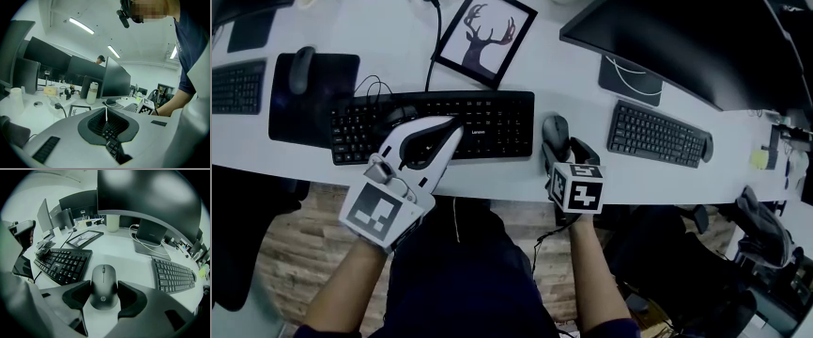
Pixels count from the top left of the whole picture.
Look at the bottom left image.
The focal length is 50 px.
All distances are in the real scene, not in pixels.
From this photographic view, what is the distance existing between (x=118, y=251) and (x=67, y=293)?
0.189 meters

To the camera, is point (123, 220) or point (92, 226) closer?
point (123, 220)

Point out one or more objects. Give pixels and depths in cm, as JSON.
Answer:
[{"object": "black keyboard", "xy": [63, 264], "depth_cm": 13.6}, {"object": "dark mouse", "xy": [103, 286], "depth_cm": 8.1}]

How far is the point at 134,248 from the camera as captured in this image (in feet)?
0.650

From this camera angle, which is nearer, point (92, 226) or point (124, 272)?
point (124, 272)

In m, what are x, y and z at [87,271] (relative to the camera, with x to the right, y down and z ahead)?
(-0.051, 0.050, 0.140)

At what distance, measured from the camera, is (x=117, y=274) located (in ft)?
0.426

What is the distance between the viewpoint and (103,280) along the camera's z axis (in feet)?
0.288

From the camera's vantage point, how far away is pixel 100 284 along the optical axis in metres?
0.085

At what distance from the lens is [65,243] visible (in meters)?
0.260

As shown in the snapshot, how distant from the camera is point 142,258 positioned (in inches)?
6.24

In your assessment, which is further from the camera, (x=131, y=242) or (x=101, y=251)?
(x=131, y=242)

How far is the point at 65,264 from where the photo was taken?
0.134 m

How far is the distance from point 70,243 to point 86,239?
0.103 meters

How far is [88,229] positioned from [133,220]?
364 mm

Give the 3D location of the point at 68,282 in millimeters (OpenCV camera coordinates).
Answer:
(-93, 69, 101)

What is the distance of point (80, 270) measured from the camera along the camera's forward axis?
0.124 meters
